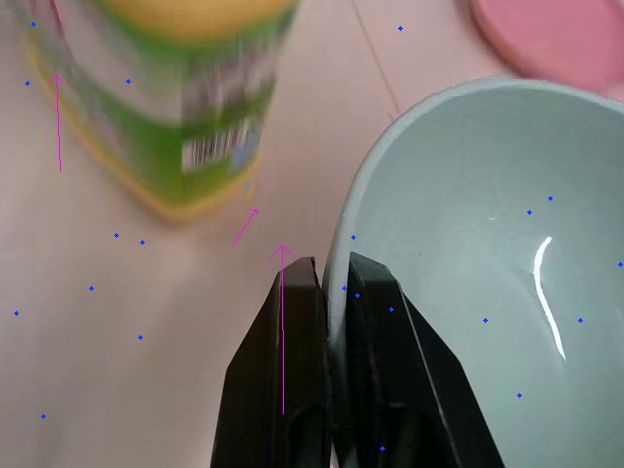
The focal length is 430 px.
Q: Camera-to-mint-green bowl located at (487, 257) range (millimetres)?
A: Estimated at 145 mm.
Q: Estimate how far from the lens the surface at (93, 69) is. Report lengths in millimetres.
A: The surface at (93, 69) sits about 130 mm away.
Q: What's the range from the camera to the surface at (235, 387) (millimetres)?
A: About 63 mm from the camera.
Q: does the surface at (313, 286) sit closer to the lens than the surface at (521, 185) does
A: yes
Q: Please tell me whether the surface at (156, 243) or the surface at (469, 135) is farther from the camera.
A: Farther: the surface at (156, 243)
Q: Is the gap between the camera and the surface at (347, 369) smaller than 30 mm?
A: no
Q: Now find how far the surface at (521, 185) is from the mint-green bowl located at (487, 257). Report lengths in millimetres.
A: Approximately 26 mm.
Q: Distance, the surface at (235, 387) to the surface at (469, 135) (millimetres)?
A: About 96 mm.
